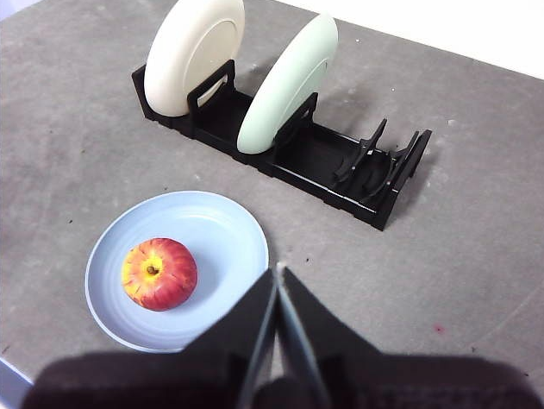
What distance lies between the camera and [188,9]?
0.438 m

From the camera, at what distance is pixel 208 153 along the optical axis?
56.5 cm

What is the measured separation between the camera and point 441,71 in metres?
0.680

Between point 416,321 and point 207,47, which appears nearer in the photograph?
point 416,321

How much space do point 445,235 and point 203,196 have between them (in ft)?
1.001

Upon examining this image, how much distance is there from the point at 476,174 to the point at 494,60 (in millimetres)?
277

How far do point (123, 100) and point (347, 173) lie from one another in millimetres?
380

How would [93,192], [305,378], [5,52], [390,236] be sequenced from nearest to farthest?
[305,378], [390,236], [93,192], [5,52]

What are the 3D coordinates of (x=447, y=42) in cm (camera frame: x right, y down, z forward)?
(31.9, -29.5, 70.6)

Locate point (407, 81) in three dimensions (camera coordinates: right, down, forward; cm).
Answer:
(23.2, -21.1, 66.3)

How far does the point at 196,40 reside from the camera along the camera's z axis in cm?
46.4

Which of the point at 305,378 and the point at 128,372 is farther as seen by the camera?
the point at 305,378

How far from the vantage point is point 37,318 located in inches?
16.46

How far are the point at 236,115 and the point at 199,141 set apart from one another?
74 millimetres

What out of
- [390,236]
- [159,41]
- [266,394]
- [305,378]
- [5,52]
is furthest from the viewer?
[5,52]

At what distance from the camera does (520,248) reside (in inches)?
18.46

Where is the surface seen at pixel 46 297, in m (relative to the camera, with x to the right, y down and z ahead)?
(-0.247, 0.102, 0.433)

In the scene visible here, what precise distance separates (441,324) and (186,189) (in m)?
0.349

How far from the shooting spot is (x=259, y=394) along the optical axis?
94mm

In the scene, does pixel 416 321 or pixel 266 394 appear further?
pixel 416 321

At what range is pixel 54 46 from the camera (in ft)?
2.359

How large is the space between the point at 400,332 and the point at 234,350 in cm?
37.5

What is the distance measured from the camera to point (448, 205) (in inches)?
19.99
